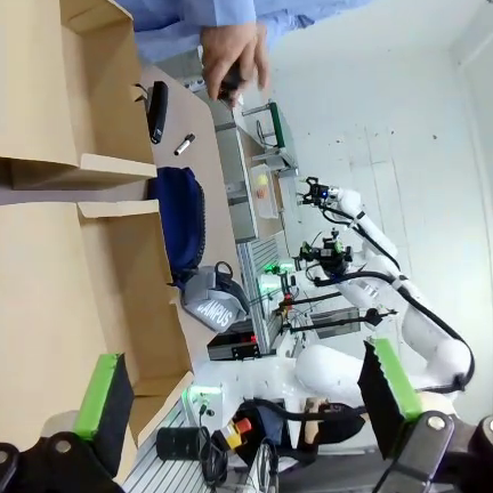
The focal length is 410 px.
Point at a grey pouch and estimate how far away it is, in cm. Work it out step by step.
Location: (215, 298)
Edge pixels: (188, 311), (239, 284)
Size in the image = sqrt((239 - 188)^2 + (311 - 284)^2) = 58 px
Real size: about 11.0 cm
Distance from the camera = focal length * real size / size in the image = 410 * 11.0 / 58 = 77.8 cm
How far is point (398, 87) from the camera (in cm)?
323.9
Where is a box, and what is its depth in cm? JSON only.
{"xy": [26, 64], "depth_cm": 29.3}
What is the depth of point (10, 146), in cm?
27.1
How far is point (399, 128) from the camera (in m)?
3.28
